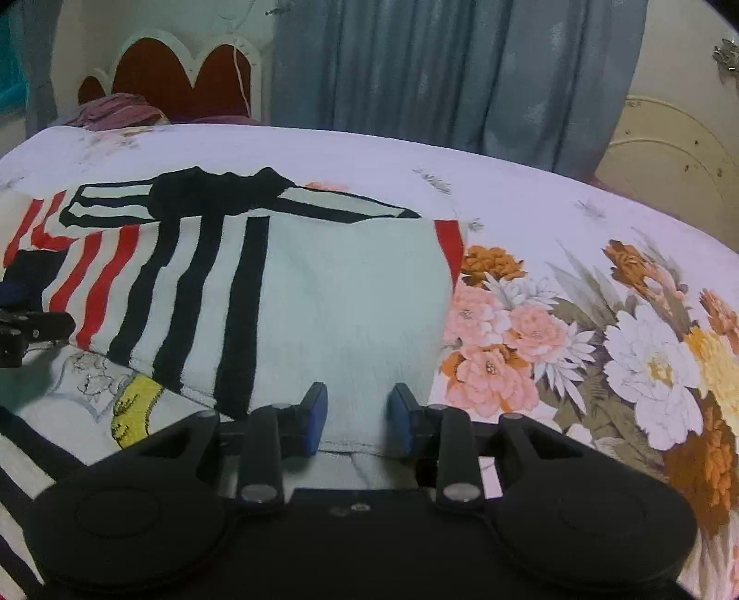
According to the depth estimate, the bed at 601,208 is 15.6 in from the camera.
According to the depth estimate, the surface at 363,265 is 8.9 in from the camera.
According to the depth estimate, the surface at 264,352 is 6.9 in from the camera.
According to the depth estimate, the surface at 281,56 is 45.3 in from the camera.
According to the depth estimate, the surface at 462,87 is 44.6 in from the camera.
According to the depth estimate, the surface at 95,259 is 8.1 in from the camera.
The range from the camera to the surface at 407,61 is 43.3 in.
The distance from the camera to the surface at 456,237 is 9.9 in.
